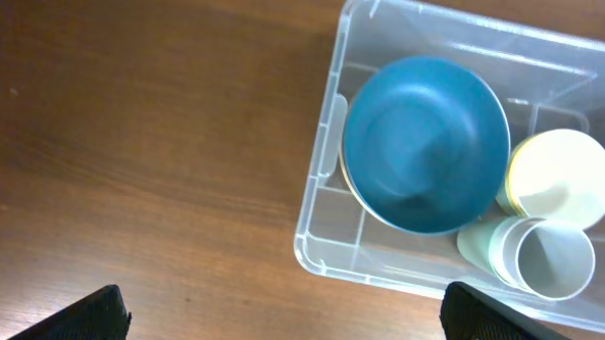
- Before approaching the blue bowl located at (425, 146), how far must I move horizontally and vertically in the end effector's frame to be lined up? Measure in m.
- The gripper should go 0.178 m to the right and 0.072 m down.
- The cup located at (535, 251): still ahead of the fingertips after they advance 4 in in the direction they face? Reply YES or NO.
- YES.
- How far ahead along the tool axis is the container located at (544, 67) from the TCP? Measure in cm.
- 31.5 cm.
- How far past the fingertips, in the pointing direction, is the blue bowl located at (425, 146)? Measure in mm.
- 335 mm in the pointing direction.
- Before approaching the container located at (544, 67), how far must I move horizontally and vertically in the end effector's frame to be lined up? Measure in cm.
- To line the gripper up with the container located at (544, 67) in its own frame, it should move 28.5 cm to the right and 2.8 cm up.
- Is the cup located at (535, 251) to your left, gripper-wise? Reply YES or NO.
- NO.
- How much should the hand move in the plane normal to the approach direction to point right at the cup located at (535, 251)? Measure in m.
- In the end effector's frame, pointing the fingers straight at the cup located at (535, 251) calls for a shift of 0.279 m to the right and 0.159 m down.
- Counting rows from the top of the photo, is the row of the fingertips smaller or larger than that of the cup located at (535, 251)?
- The row number is larger for the fingertips.
